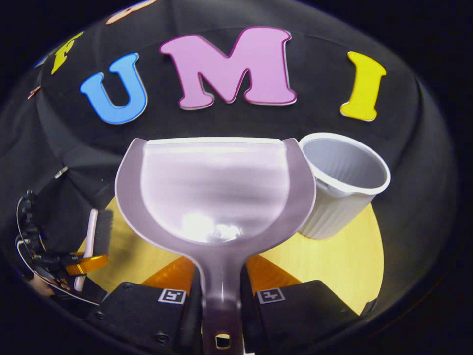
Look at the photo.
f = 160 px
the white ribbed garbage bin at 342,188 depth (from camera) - 5.9 inches
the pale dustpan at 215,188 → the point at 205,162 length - 1.4 inches
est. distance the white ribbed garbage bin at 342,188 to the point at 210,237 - 6.2 inches
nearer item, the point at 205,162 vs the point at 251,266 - the point at 251,266
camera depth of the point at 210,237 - 5.6 inches
